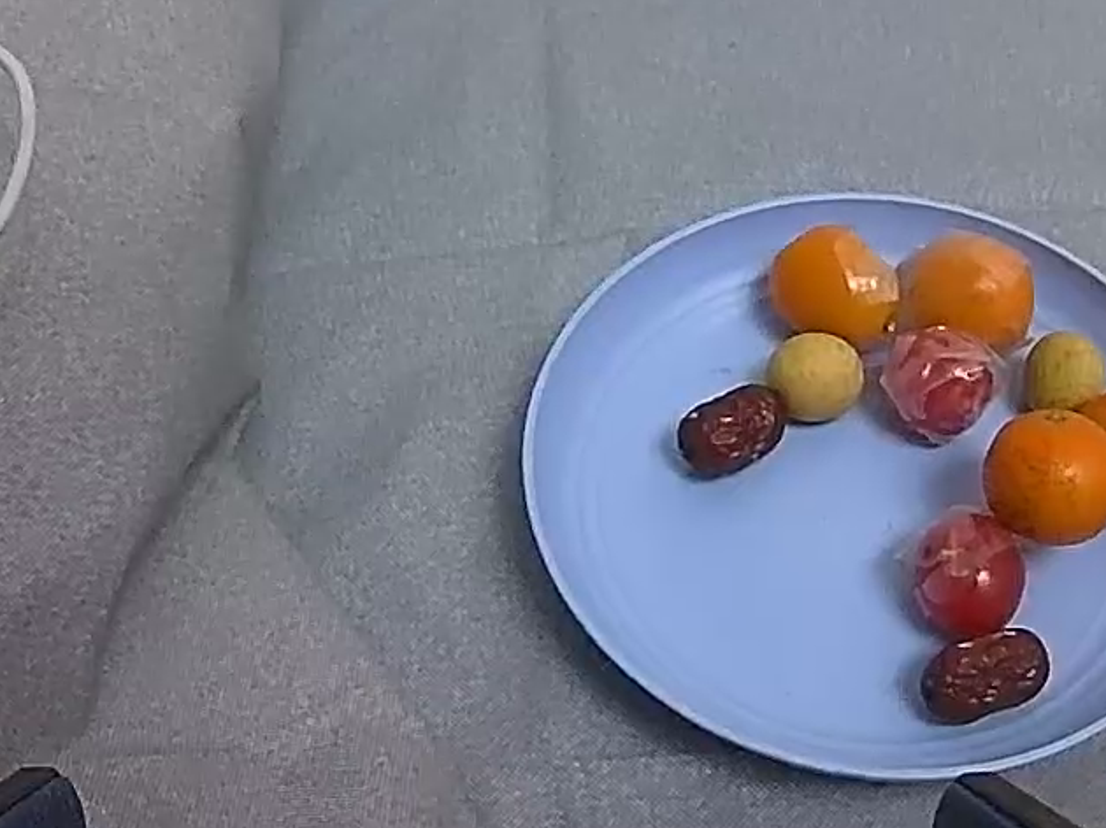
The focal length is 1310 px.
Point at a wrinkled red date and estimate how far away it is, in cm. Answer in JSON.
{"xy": [727, 430], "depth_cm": 36.3}
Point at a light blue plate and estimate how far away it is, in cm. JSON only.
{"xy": [746, 597], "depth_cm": 34.9}
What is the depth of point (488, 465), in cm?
38.9
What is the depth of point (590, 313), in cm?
38.7
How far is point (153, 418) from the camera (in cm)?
31.2
